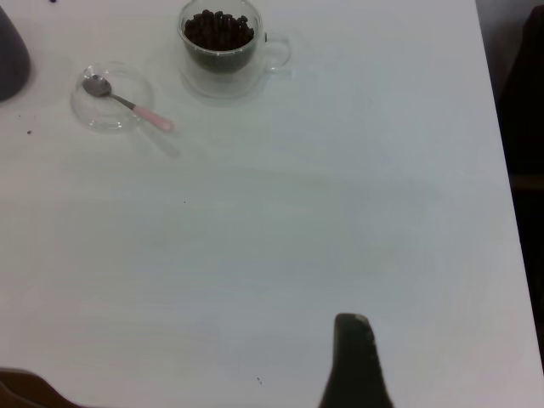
Point (18, 385) is at a depth of 41.9 cm.
Checking point (529, 312) against point (276, 124), the one with less depth is point (529, 312).
Between point (31, 325) and point (350, 116), the lens is nearest to point (31, 325).
The z-distance from the camera to point (96, 36) is 60.6 cm.
Measured from the camera, point (410, 36) is 64.5 cm away.
